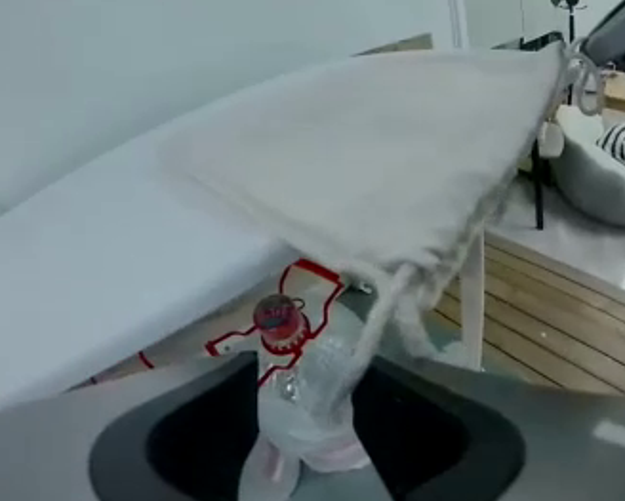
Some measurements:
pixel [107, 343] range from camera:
4 in
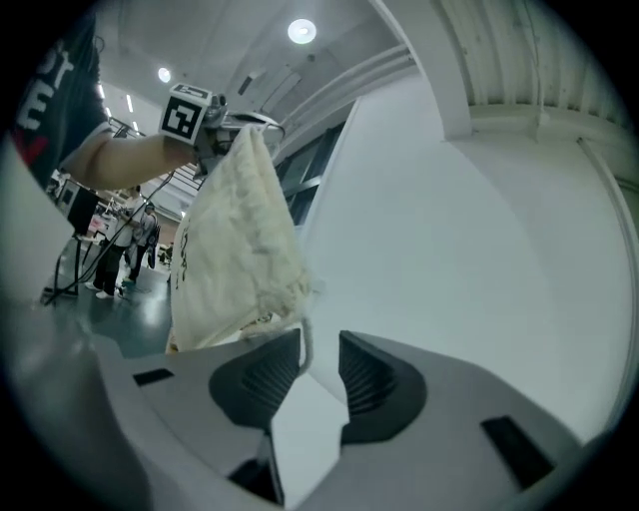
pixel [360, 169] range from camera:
46 in
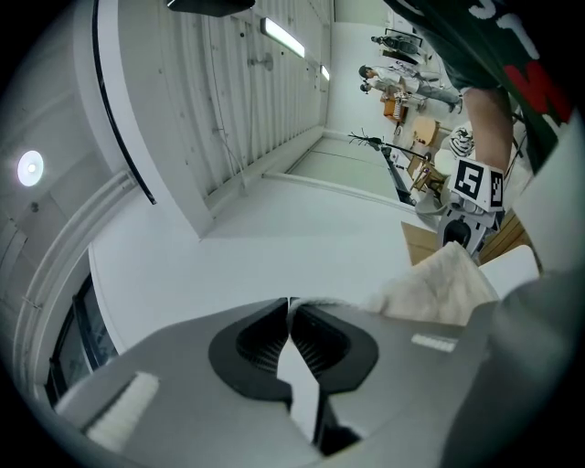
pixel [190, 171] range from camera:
41 in
